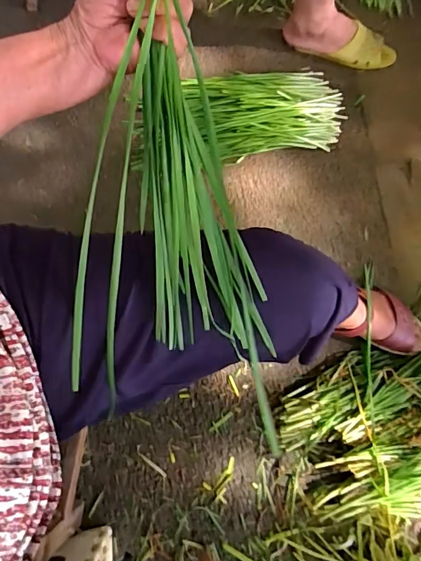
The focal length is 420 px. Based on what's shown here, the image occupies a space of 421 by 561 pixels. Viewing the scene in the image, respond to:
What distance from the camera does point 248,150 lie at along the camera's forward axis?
2.872 feet

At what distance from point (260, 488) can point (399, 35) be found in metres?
1.08

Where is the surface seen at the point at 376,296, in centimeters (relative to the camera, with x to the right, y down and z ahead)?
(29.0, 2.4, 78.6)

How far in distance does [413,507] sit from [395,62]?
950 mm

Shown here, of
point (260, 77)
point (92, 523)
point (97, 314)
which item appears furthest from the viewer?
point (260, 77)

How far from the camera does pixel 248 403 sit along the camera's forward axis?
2.454 feet

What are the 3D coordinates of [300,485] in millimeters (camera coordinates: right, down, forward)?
(139, 322, 726)

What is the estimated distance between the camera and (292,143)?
2.901 feet

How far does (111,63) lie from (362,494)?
0.71 m

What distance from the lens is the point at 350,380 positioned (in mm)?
750

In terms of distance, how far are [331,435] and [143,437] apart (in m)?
0.30

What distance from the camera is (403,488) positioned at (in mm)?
726

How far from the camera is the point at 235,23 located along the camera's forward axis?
3.396 ft

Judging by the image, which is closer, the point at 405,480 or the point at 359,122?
the point at 405,480

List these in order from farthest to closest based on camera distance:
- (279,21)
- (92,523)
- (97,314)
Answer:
(279,21)
(92,523)
(97,314)

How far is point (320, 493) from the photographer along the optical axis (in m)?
0.72

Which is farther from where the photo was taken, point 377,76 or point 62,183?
point 377,76

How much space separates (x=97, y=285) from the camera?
14.59 inches

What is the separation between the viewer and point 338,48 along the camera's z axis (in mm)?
960

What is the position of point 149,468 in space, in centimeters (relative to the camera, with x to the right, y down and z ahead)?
(-10.0, 29.5, 69.5)

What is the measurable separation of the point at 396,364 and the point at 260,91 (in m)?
0.60

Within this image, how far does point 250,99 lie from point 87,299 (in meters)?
0.68

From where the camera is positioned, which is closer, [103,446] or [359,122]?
[103,446]
